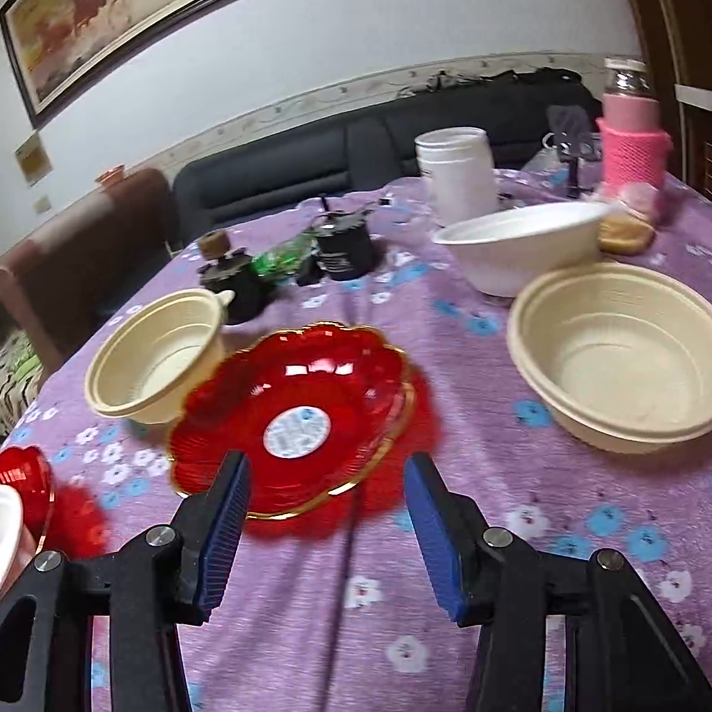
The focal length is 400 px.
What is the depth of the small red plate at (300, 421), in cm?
24.2
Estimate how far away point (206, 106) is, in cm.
150.4
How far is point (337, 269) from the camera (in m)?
0.402
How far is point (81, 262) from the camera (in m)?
1.277
